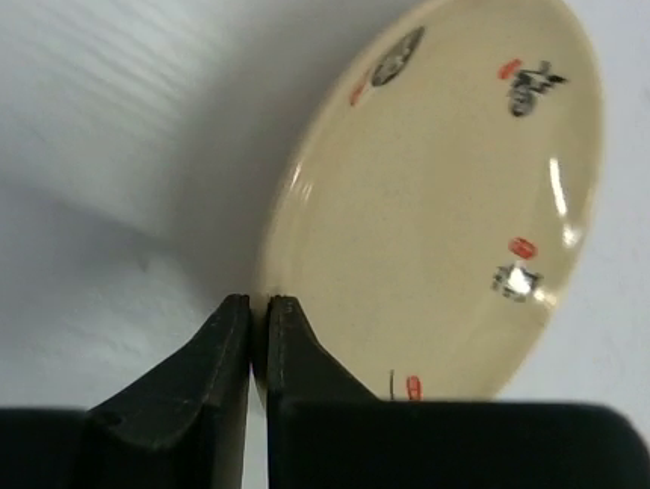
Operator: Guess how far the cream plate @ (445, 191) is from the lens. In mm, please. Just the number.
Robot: 183
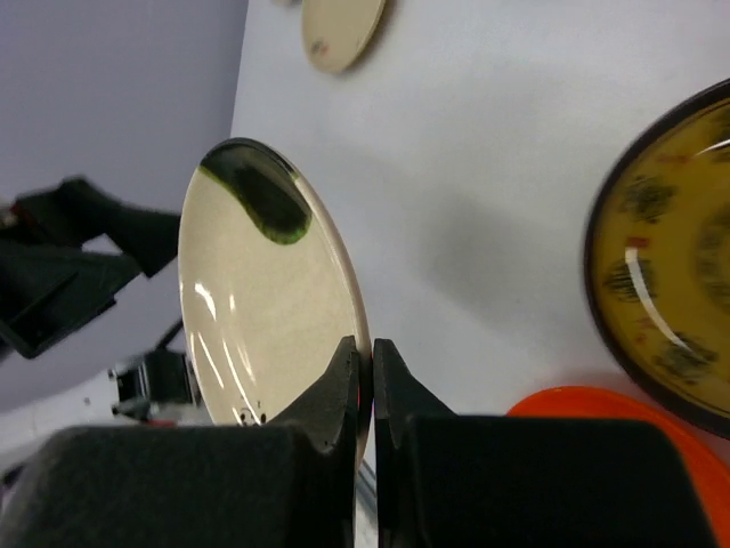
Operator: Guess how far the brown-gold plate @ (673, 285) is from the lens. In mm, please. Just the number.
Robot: 209
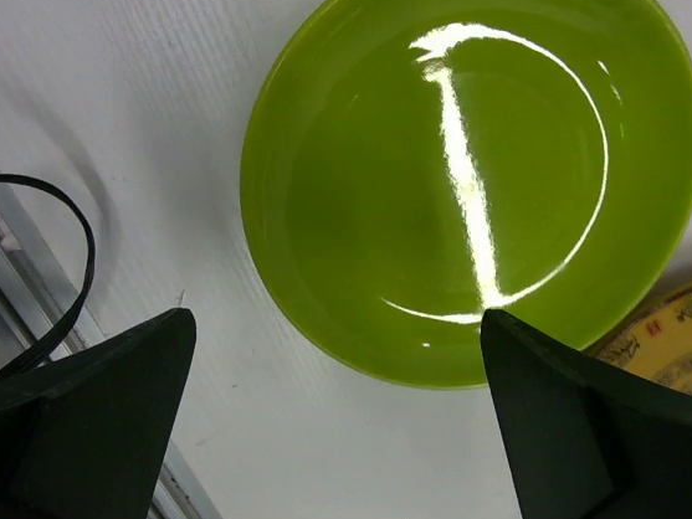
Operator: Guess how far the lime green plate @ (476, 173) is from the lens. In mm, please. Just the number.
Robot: 175
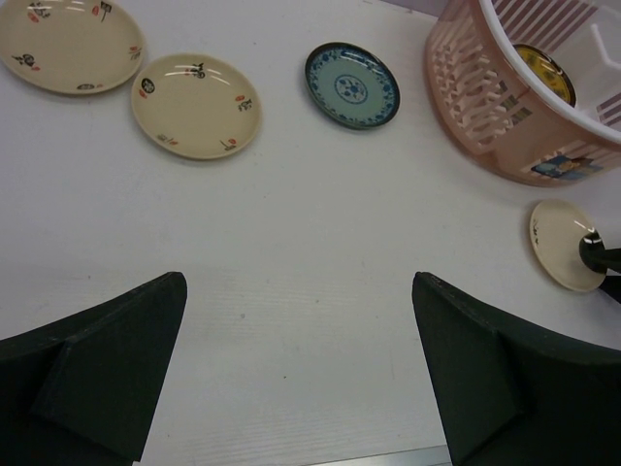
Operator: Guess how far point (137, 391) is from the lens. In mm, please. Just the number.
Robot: 109
